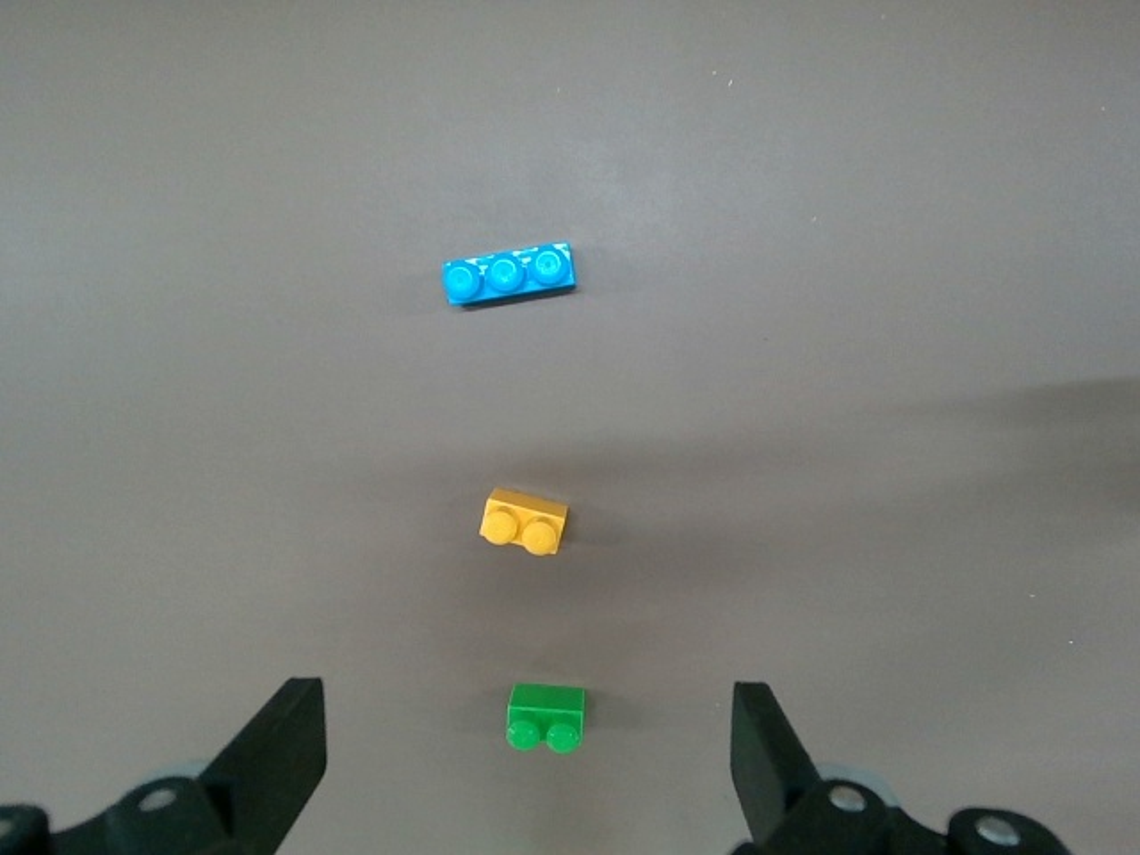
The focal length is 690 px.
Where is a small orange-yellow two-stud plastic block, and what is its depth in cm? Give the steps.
Location: (517, 517)
Opposite edges: (485, 512), (561, 532)
Size in pixels = √((561 − 485)² + (532 − 512)²) = 79 px
Actual size ≈ 6.0 cm
Distance = focal length × actual size / size in pixels = 690 × 6.0 / 79 = 52.4 cm
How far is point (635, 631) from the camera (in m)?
0.587
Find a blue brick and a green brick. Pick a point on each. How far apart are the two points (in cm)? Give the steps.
Blue brick: at (531, 271), depth ≈ 49.3 cm
Green brick: at (544, 713), depth ≈ 56.8 cm
Gap across the image ≈ 34.6 cm
Depth gap = 56.8 − 49.3 = 7.5 cm
Straight-line distance = √(gap across the image² + depth gap²) = √(34.6² + 7.5²) = 35.4 cm
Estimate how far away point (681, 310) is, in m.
0.538
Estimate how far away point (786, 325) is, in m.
0.538
